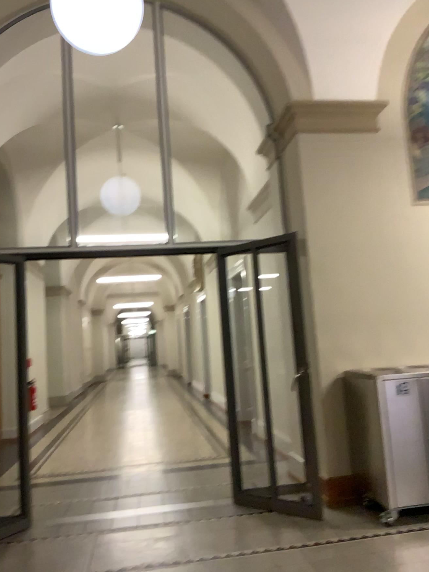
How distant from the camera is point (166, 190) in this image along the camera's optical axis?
4045mm

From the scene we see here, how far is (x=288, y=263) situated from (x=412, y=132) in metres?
1.73

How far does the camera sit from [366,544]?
3257 millimetres

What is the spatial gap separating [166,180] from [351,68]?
1.98m

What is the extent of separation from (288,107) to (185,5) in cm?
131

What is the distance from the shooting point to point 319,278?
4.29m

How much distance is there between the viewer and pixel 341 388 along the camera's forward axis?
419 centimetres

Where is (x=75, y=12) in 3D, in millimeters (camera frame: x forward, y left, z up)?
(2666, 719, 1417)

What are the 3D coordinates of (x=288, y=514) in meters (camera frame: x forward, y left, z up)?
(3.87, -0.54, -1.70)

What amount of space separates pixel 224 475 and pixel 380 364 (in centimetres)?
183

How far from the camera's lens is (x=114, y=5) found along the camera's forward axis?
107 inches

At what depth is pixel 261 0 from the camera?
436cm

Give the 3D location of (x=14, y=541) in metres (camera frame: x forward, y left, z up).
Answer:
(3.72, 1.42, -1.82)

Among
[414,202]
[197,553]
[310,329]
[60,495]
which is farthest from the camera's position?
[60,495]

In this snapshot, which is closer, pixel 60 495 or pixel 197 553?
pixel 197 553

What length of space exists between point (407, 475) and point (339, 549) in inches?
28.4

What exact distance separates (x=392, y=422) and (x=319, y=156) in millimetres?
2245

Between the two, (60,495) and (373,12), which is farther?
(60,495)

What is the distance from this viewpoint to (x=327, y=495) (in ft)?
13.1

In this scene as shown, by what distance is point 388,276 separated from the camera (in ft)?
14.4

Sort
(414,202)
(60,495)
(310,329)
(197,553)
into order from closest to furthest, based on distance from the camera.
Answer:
(197,553), (310,329), (414,202), (60,495)

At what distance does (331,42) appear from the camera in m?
4.45

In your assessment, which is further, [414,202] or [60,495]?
[60,495]
